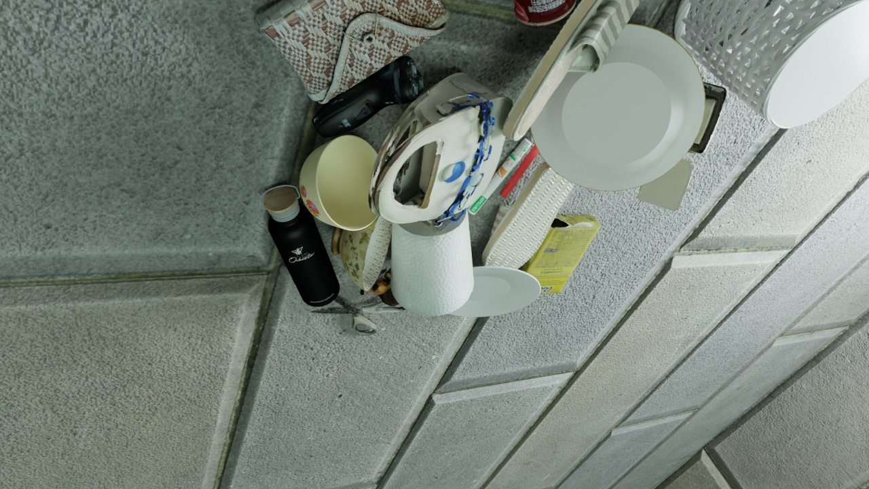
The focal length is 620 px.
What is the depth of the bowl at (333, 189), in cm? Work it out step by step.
Edge pixels: (345, 134), (345, 230)
True span across the line of sight: about 12.1 cm
Apparent span = 230 - 134 = 96 px
Distance = focal length * true span / apparent span = 620 * 12.1 / 96 = 78.1 cm
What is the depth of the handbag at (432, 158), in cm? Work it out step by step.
Edge pixels: (475, 80), (394, 223)
True span across the line of sight: about 20.5 cm
Apparent span = sqrt((475 - 394)^2 + (223 - 80)^2) = 164 px
Distance = focal length * true span / apparent span = 620 * 20.5 / 164 = 77.5 cm
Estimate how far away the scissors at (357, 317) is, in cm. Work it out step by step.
Edge pixels: (311, 312), (404, 310)
True span across the line of sight: about 16.1 cm
Apparent span = sqrt((404 - 311)^2 + (312 - 310)^2) = 93 px
Distance = focal length * true span / apparent span = 620 * 16.1 / 93 = 107.3 cm
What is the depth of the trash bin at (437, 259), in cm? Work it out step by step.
Edge pixels: (446, 225), (445, 314)
True span across the line of sight: about 13.4 cm
Apparent span = sqrt((446 - 445)^2 + (314 - 225)^2) = 89 px
Distance = focal length * true span / apparent span = 620 * 13.4 / 89 = 93.3 cm
